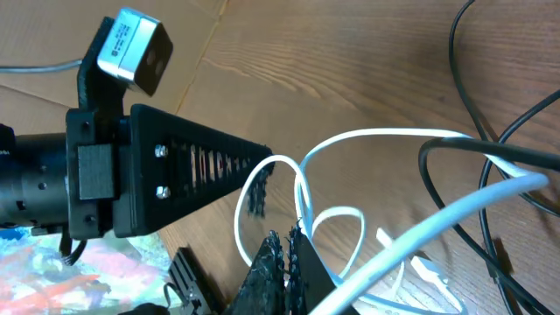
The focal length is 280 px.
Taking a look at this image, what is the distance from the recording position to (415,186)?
0.313m

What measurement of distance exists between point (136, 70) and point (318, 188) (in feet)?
0.971

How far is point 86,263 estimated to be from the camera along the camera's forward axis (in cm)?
86.4

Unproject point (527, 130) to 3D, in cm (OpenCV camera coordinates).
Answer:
(22.9, -2.3, 25.8)

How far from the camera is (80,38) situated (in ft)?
2.147

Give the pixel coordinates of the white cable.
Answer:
(435, 225)

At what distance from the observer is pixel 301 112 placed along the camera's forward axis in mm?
472

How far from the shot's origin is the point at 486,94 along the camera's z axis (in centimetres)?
28.8

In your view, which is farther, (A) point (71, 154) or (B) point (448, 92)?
(B) point (448, 92)

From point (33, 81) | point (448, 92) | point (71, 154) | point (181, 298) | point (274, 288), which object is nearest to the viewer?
point (274, 288)

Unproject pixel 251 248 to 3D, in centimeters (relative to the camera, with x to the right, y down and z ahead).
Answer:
(-4.3, 15.3, 46.8)

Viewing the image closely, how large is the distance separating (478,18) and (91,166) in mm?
395

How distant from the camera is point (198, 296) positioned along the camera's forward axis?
0.485m

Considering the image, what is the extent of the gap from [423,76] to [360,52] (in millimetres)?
110

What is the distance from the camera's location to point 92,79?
16.1cm

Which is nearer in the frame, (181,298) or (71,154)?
(71,154)

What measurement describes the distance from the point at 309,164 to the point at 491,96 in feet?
0.767

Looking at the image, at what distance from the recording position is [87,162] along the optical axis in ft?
0.438
